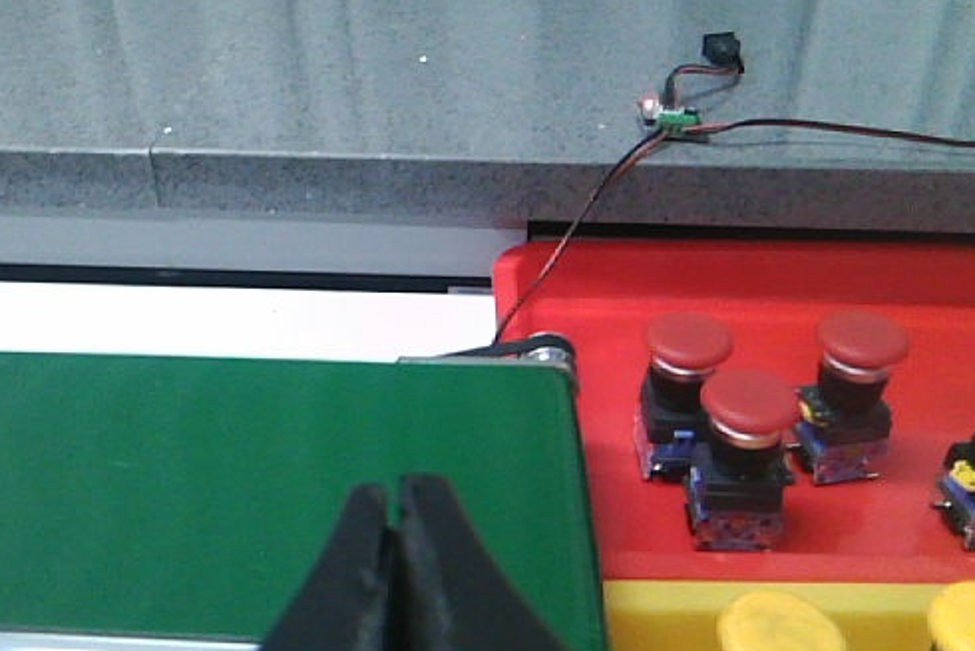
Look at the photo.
Q1. Determine whether the red button at (x=745, y=401) is wider than 2 cm.
A1. yes

Q2. Please tell me the depth of the yellow tray at (x=661, y=620) as seen from the camera. (in centimetres) Round it.
A2. Estimated at 37 cm.

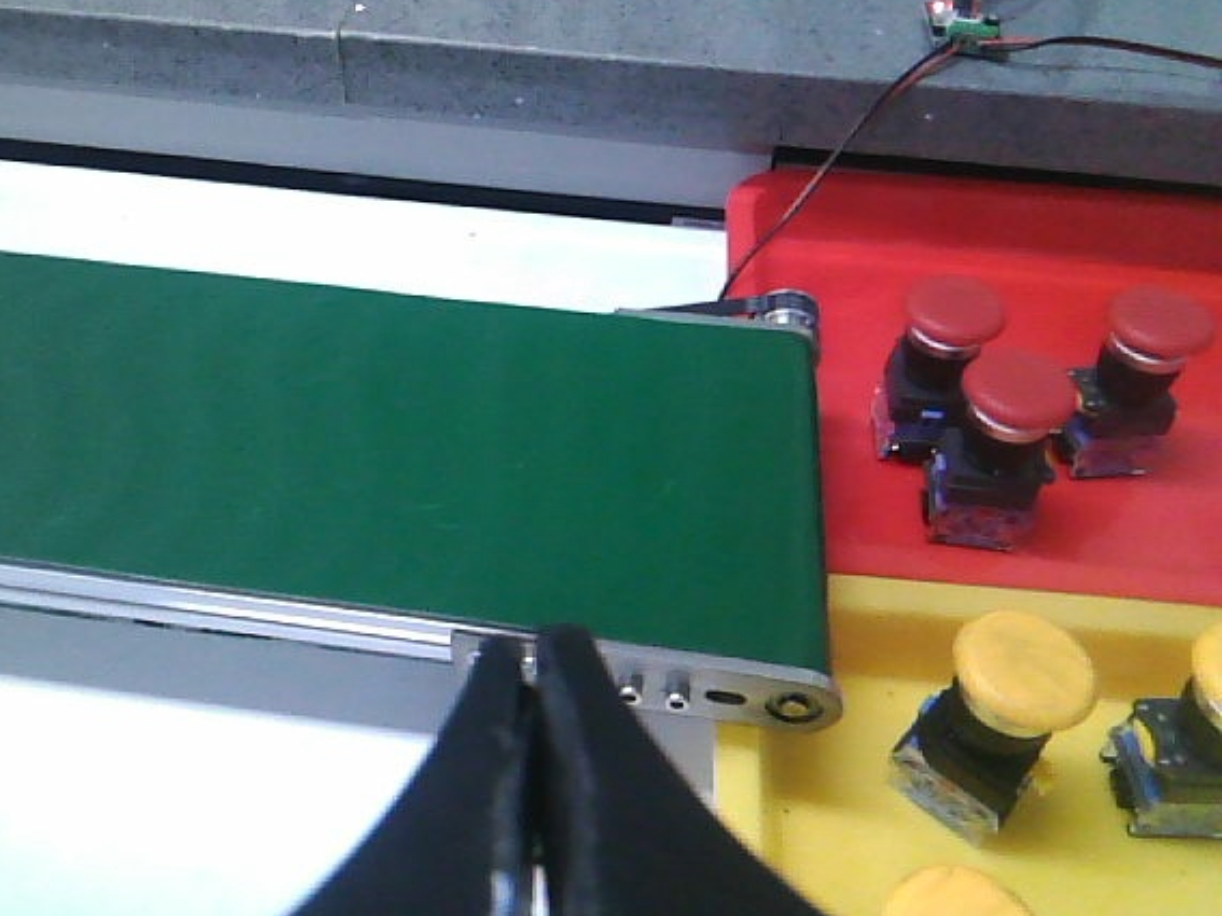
Q3. Please tell me the depth of the yellow tray at (x=813, y=805) as seen from the camera. (in centimetres) Round it.
A3. Estimated at 34 cm.

